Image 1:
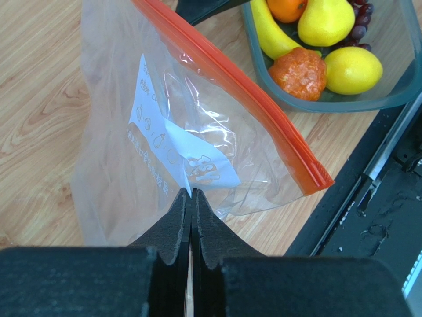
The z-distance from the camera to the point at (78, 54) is 15.8 inches.
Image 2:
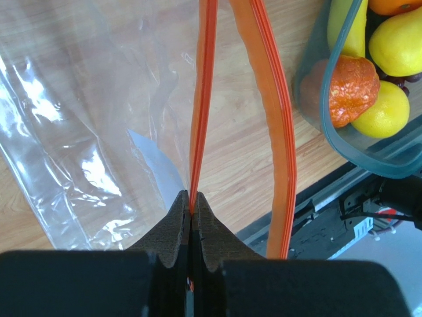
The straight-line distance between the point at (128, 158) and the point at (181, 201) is 6.6 inches.
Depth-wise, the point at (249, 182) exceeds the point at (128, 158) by 3.3 inches.
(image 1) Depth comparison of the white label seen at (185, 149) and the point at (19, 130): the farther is the point at (19, 130).
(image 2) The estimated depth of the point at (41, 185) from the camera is 9.6 inches.
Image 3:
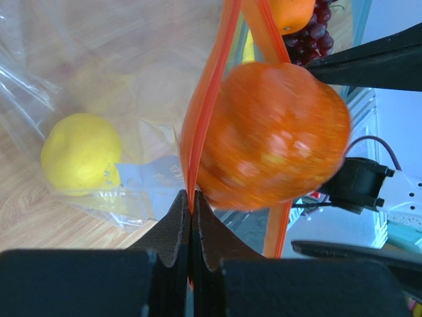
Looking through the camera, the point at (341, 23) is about 22.1 inches away.
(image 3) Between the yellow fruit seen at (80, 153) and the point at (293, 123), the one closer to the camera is the point at (293, 123).
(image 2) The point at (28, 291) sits 1.1 inches from the camera.
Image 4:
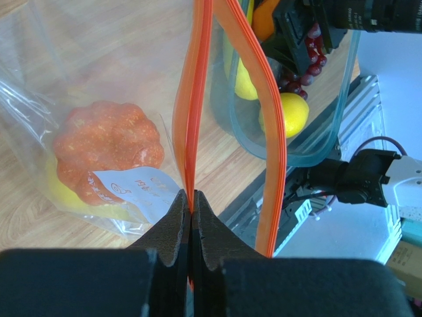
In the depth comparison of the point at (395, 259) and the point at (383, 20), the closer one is the point at (383, 20).
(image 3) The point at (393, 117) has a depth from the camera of 28.8 inches.
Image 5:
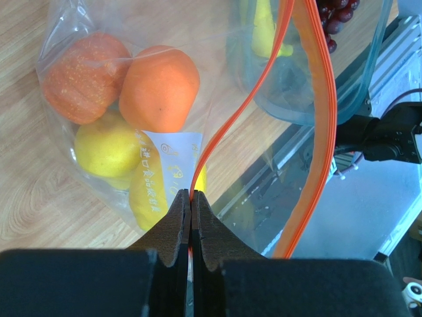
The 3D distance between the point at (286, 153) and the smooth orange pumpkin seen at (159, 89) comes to 12.8 inches.
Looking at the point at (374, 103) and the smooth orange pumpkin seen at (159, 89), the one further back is the point at (374, 103).
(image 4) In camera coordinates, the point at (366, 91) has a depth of 26.8 inches.
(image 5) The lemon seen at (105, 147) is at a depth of 9.1 inches.
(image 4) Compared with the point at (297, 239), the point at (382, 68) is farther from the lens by 3.5 inches.
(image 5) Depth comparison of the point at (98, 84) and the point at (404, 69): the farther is the point at (404, 69).
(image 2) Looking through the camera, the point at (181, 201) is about 4.9 inches away.
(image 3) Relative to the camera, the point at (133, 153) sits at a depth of 13.1 inches.
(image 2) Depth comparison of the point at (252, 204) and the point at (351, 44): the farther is the point at (252, 204).
